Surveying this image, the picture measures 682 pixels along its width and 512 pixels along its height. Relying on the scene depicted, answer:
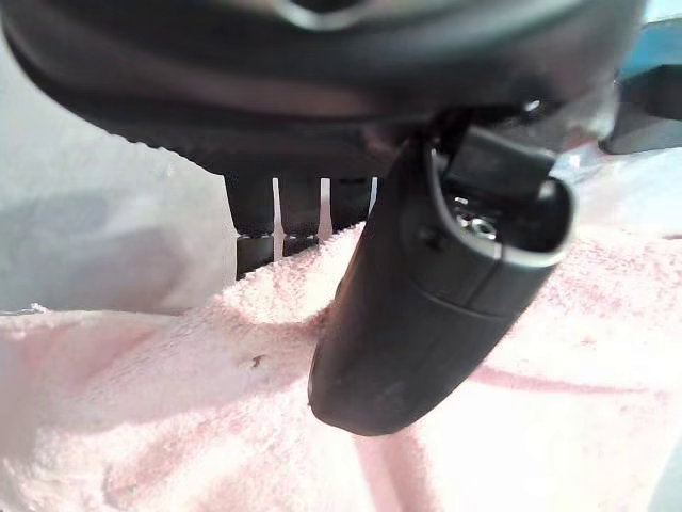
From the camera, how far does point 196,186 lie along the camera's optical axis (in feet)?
0.613

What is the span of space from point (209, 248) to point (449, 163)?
0.597ft

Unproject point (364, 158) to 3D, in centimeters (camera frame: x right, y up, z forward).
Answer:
(0.5, 2.3, 6.8)

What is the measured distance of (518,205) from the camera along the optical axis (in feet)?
0.183

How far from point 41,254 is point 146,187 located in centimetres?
10.3

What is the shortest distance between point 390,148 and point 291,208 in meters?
0.071

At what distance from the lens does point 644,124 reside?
0.143 meters

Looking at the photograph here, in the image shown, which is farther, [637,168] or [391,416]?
[637,168]

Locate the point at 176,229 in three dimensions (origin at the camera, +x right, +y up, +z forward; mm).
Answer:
(-104, 22, 200)

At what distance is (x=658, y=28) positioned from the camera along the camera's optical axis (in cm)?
12.5

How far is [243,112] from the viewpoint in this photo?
0.051 metres

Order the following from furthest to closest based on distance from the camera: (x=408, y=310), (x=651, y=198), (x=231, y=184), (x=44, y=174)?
(x=44, y=174), (x=651, y=198), (x=231, y=184), (x=408, y=310)

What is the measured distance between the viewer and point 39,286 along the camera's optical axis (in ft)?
0.753

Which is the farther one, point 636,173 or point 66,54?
point 636,173

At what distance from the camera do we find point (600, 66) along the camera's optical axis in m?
0.045

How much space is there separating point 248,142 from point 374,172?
0.102 feet

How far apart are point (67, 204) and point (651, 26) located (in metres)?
0.314

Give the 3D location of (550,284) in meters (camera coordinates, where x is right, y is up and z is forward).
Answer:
(0.087, -0.008, 0.133)

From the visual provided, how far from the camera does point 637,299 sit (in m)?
0.132

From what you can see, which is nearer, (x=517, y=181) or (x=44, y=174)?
(x=517, y=181)

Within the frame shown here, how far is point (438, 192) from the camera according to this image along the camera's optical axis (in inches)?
2.02

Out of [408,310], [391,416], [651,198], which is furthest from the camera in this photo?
[651,198]

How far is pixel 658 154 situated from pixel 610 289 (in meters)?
0.076
